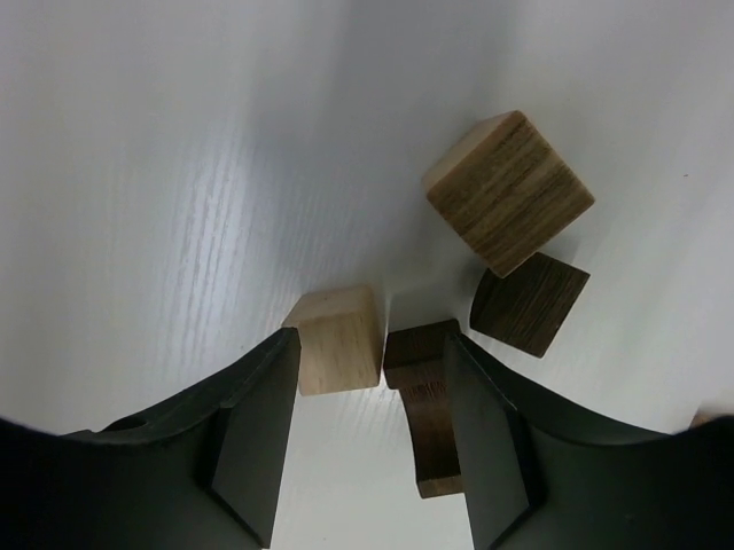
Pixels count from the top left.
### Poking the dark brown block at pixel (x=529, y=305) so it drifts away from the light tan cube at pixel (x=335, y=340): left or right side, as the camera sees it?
left

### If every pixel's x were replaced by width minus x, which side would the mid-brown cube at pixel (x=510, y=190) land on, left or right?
left

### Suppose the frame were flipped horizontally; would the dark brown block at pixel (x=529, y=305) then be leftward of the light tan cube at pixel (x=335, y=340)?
yes

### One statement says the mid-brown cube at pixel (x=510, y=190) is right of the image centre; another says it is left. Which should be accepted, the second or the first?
the first

